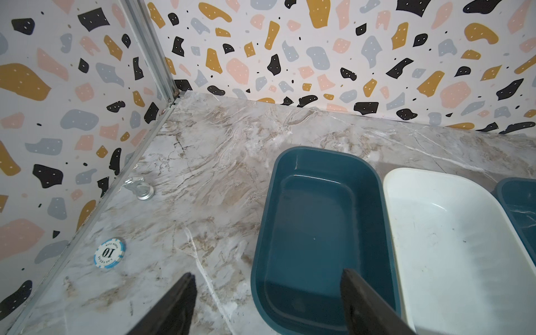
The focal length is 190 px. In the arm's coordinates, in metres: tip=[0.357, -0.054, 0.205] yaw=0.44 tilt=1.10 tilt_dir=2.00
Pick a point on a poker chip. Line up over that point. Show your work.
Poker chip: pixel (110, 251)
Going straight down, the gripper lands at: (261, 302)
Gap right in the picture ≈ -0.227 m
Gap up in the picture ≈ 0.064 m
Picture right, in the arm's axes = (cos(yaw), sin(yaw)) = (cos(0.44), sin(0.44)) = (0.905, 0.426)
Picture up, in the arm's axes = (-sin(yaw), cos(yaw)) = (-0.426, 0.905)
Move = gap right × picture right + gap up × picture up = -0.227 × (0.905, 0.426) + 0.064 × (-0.426, 0.905) = (-0.233, -0.039) m
New position = tip + move = (0.357, -0.054) + (-0.233, -0.039) = (0.124, -0.093) m
Distance to move = √((-0.233)² + (-0.039)²) = 0.236 m
Lined up before the move (within 0.02 m)? 0.236 ≥ 0.02, so no
